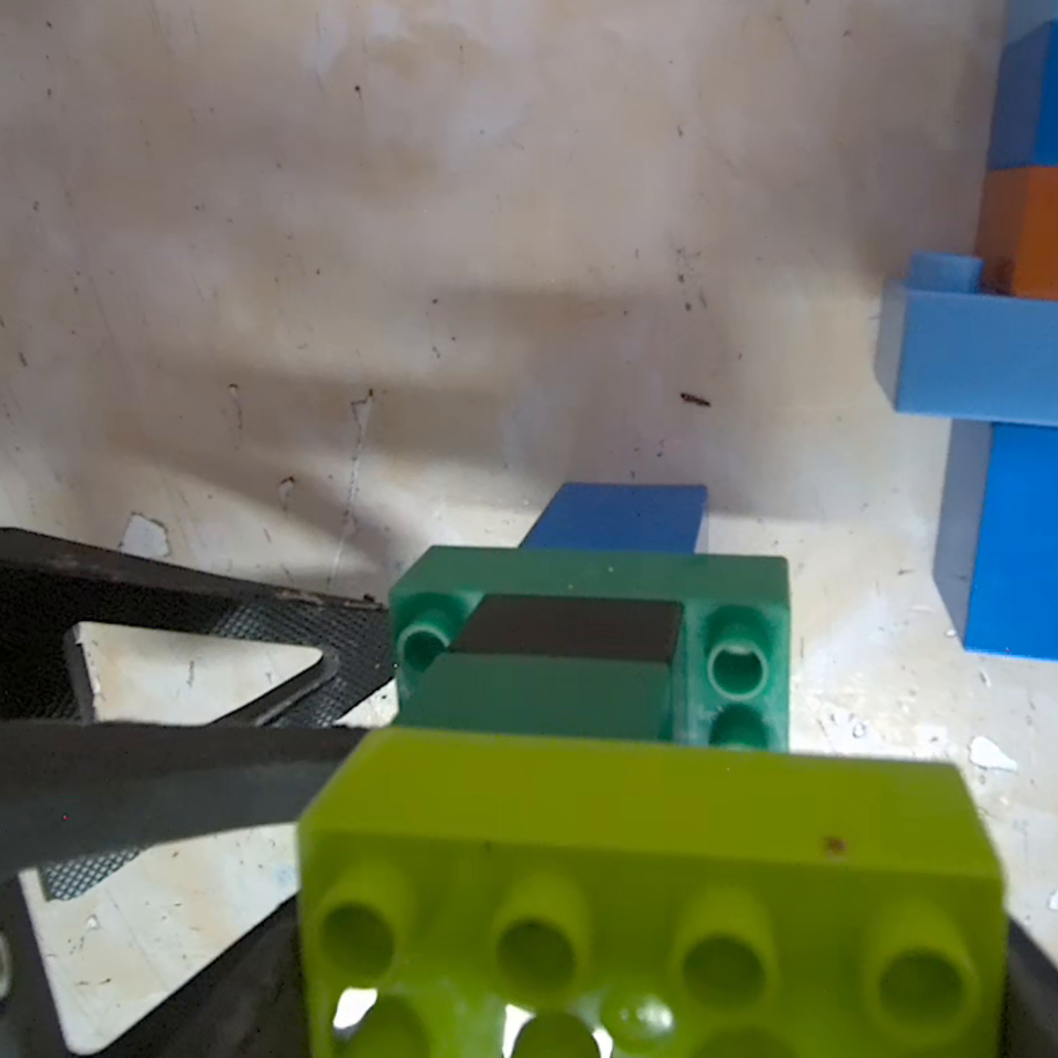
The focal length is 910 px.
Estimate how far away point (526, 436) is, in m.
0.196
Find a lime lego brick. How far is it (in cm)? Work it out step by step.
Pixel: (723, 930)
Edges: (303, 950), (1001, 997)
Apparent span = sqrt((1001 - 303)^2 + (997 - 950)^2) = 700 px
Real span ≈ 6.1 cm
Depth = focal length * real span / apparent span = 910 * 6.1 / 700 = 7.9 cm
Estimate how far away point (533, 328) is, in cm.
19.0
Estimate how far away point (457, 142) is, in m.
0.185
